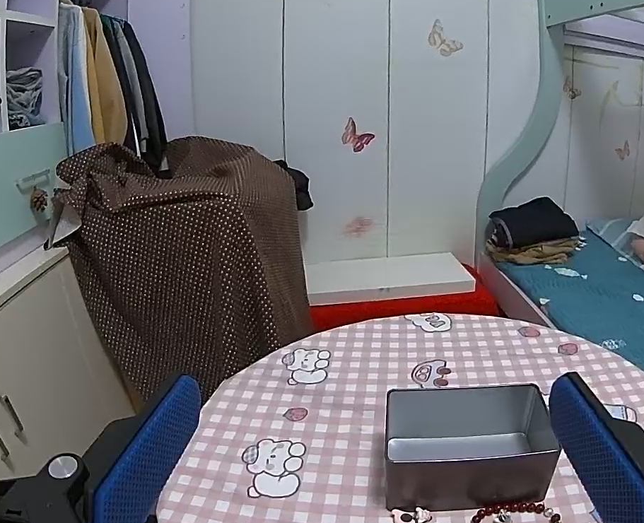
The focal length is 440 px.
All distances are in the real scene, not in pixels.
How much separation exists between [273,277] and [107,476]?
0.983 m

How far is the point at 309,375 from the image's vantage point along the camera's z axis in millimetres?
533

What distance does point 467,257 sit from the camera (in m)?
1.772

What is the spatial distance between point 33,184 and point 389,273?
1238 mm

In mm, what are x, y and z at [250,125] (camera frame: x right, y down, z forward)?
(-279, -512, 1580)

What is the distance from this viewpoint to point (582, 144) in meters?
1.573

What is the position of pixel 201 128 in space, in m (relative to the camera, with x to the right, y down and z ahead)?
(-0.472, -0.504, 1.578)

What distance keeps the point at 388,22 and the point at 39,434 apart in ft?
5.463

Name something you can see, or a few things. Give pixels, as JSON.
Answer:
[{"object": "grey metal tin", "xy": [471, 449]}]

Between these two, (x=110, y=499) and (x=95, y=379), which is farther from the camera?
(x=95, y=379)

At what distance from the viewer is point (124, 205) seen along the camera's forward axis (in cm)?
92.7

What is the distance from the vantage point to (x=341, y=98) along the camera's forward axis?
1.547 meters

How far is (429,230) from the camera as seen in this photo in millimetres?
1731

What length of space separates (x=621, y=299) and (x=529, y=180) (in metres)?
0.681

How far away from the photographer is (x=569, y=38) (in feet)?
4.575

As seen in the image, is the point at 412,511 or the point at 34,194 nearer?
the point at 412,511

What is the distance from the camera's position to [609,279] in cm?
127.4

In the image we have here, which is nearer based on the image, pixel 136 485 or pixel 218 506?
pixel 136 485
